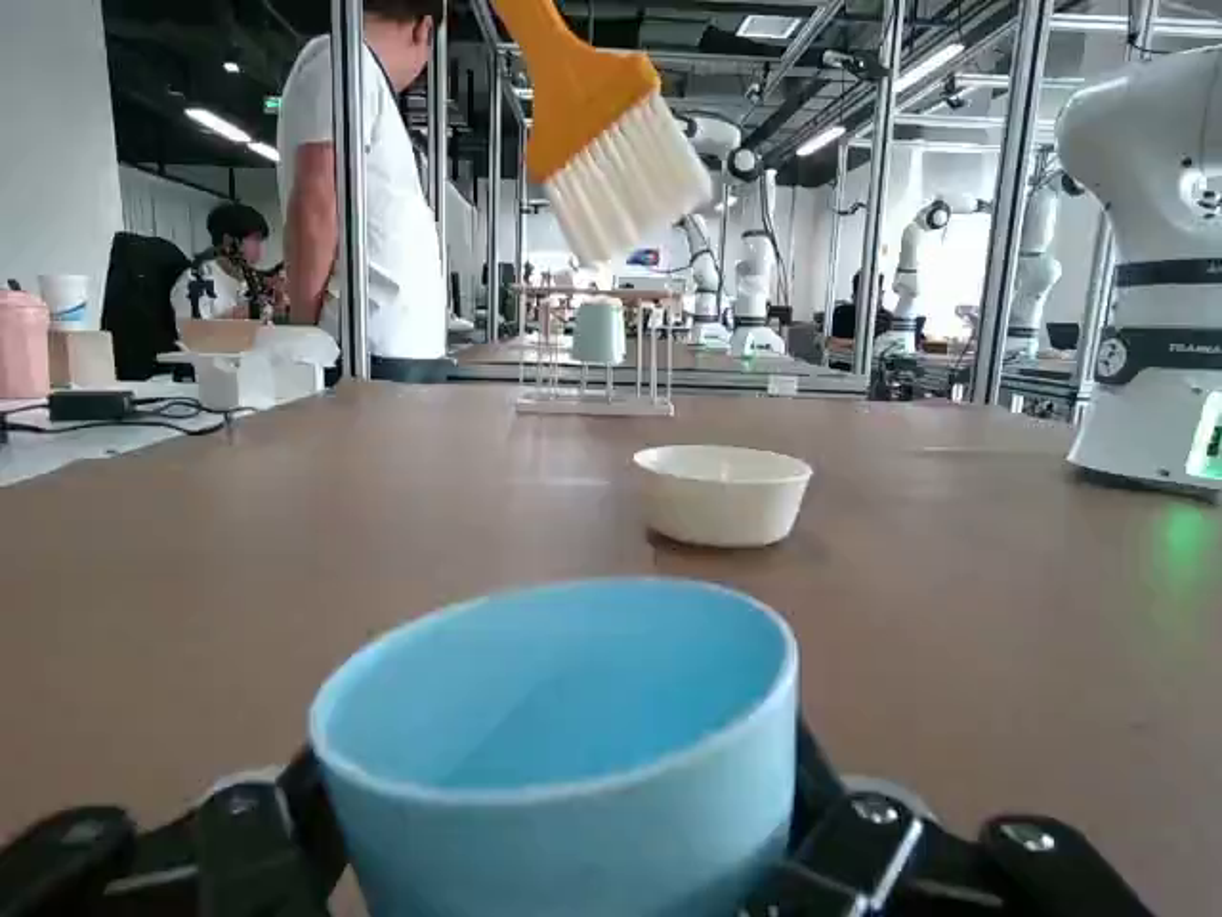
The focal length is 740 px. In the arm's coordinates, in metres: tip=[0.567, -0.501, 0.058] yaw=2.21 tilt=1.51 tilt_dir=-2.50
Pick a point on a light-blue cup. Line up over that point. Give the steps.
Light-blue cup: pixel (564, 736)
Going straight down, the gripper lands at: (575, 709)
Gap right in the image ≈ -0.002 m
Gap up in the image ≈ -0.007 m
Image right, in the arm's axes = (cos(yaw), sin(yaw)) = (cos(2.21), sin(2.21)) = (-0.597, 0.803)
Image up, in the arm's axes = (-sin(yaw), cos(yaw)) = (-0.803, -0.597)
Move = gap right · image right + gap up · image up = -0.002 · (-0.597, 0.803) + (-0.007) · (-0.803, -0.597) = (0.007, 0.003) m
New position = tip + move = (0.567, -0.501) + (0.007, 0.003) = (0.574, -0.498) m
Distance to move = √(0.007² + 0.003²) = 0.008 m
Already lined up (within 0.02 m)? 0.008 < 0.02, so yes
